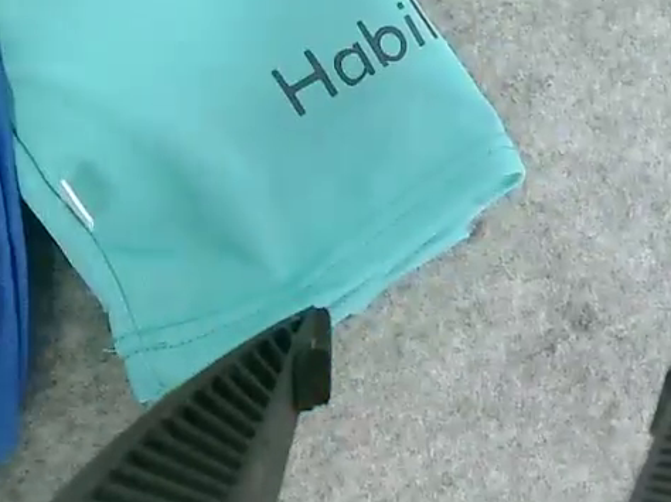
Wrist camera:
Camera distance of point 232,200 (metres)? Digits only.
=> 0.200
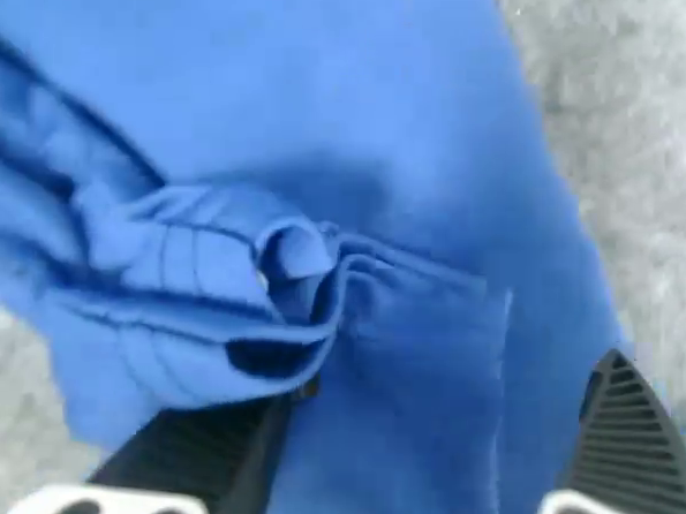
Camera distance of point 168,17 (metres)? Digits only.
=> 0.107
